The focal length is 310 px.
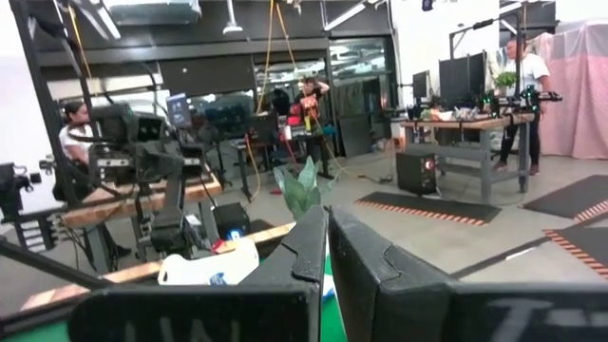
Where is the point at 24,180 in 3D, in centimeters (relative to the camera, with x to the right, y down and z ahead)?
(-154.0, 6.3, 170.1)

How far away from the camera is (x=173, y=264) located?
0.653m

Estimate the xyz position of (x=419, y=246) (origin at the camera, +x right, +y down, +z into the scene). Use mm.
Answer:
(944, 627, 2534)

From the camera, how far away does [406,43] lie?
5.352m

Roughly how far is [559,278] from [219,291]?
252.6 centimetres

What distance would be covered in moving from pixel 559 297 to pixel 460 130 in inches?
149.74

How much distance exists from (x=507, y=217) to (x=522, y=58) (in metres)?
1.715

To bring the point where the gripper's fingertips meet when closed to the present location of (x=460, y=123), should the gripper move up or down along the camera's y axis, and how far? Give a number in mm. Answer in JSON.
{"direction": "up", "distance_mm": 498}

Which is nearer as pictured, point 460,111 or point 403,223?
point 403,223

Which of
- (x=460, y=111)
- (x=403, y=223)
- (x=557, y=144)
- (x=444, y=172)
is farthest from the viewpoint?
(x=557, y=144)

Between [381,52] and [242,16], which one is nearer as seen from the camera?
[242,16]

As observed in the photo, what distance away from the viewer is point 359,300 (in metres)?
0.071

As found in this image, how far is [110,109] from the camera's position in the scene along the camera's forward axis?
510 mm

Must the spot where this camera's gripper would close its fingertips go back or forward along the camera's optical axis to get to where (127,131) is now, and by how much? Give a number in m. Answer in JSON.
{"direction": "forward", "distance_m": 0.395}

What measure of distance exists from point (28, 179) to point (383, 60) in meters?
5.434

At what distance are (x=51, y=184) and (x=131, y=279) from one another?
166.4cm

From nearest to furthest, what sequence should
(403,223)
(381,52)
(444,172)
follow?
(403,223) → (444,172) → (381,52)

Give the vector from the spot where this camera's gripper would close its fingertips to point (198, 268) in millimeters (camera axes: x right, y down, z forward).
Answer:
(-218, 175, 500)

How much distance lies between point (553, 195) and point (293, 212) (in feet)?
11.762

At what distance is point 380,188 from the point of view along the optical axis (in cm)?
417.8

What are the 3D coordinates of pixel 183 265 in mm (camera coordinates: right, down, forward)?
(-255, 204, 661)

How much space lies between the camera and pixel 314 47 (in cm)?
533.0

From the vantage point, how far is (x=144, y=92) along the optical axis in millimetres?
4625

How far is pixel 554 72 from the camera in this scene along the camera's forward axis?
4.442 m

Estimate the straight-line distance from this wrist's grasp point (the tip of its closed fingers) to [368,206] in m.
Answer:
3.603

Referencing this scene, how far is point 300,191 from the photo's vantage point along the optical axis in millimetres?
724

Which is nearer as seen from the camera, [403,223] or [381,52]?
[403,223]
